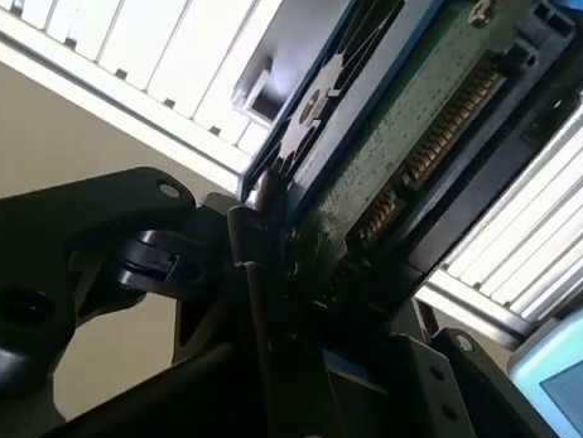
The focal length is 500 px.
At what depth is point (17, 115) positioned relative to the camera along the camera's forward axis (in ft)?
4.150

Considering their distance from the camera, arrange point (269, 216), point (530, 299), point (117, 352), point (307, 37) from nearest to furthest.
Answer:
point (269, 216), point (307, 37), point (530, 299), point (117, 352)

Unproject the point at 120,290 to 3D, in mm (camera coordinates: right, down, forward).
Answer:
(-36, 15, 103)

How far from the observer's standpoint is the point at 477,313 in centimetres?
47.8

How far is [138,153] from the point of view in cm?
129.6

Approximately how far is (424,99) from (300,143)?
57 millimetres

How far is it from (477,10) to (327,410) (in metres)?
0.079

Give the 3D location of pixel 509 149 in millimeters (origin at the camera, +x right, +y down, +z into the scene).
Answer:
(40, -13, 93)

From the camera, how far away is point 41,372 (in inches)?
2.54

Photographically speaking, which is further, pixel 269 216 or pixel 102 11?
pixel 102 11

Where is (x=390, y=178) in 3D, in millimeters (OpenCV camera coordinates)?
(20, -8, 102)

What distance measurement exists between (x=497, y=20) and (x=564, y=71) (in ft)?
0.049

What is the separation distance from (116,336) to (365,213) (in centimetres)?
160.4

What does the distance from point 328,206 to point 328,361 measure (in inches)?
1.44

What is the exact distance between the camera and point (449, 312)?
0.476 metres

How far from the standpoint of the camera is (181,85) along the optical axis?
38.3cm

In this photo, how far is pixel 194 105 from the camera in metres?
0.391

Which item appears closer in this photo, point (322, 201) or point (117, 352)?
point (322, 201)

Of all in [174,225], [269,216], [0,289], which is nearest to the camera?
[0,289]

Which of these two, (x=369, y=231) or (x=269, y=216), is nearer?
(x=369, y=231)

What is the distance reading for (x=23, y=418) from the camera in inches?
2.47

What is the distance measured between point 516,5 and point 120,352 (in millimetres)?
1682

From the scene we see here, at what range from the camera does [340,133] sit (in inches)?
4.93
